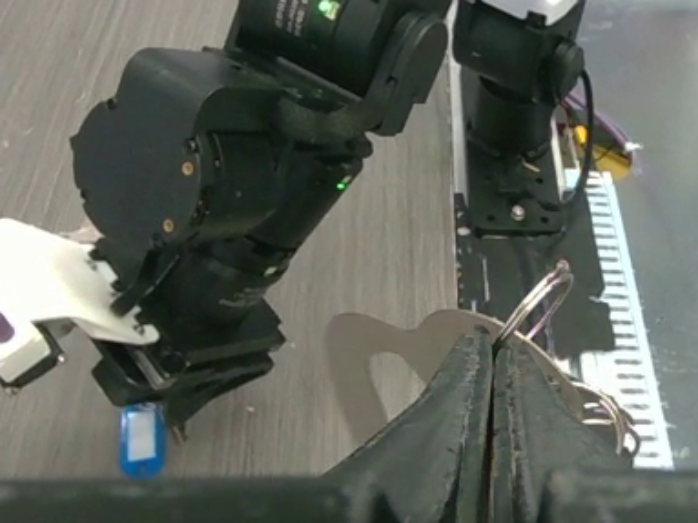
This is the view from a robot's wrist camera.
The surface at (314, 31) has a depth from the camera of 12 in.
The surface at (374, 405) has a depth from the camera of 19 in.
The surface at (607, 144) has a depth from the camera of 25 in.
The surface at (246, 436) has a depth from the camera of 19 in.
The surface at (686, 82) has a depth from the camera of 27 in.
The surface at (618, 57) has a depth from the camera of 28 in.
